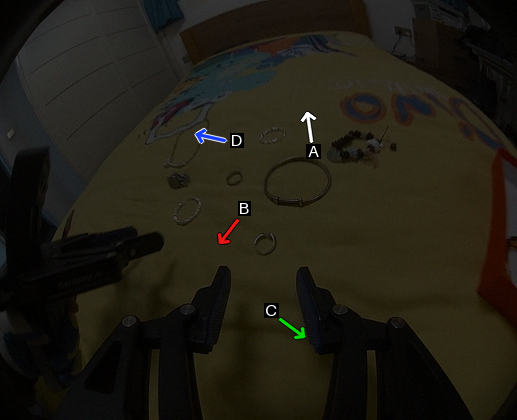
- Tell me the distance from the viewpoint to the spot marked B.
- 18.2cm
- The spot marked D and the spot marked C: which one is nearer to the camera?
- the spot marked C
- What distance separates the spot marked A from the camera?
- 27.2cm
